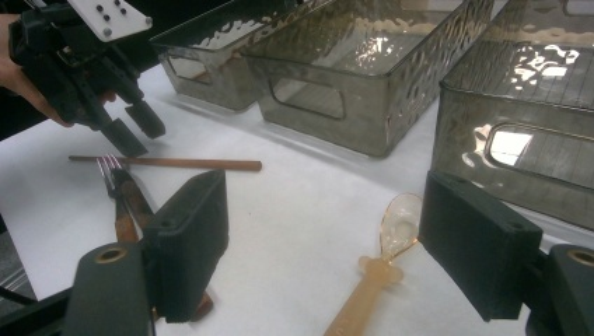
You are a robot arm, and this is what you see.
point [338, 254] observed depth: 201mm
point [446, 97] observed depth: 181mm
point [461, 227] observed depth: 80mm
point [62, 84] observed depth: 248mm
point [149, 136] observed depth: 337mm
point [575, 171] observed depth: 202mm
